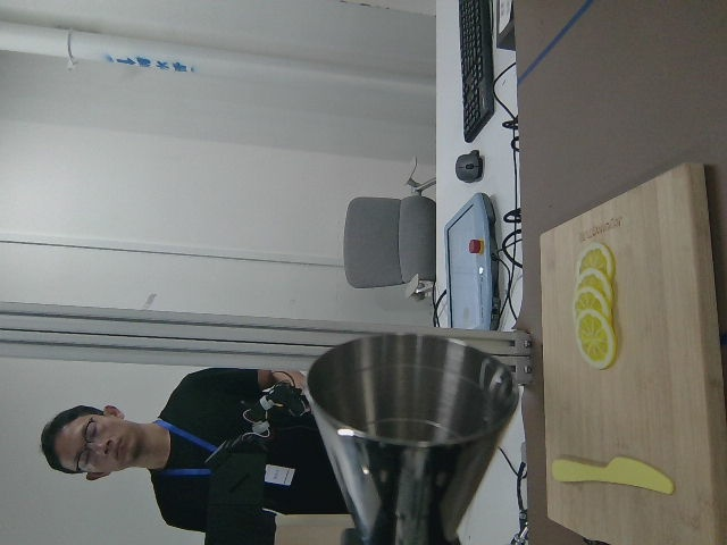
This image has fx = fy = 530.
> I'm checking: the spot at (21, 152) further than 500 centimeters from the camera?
No.
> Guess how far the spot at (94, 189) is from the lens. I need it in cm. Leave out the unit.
260.3
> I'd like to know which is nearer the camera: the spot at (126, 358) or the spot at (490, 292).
spot at (126, 358)
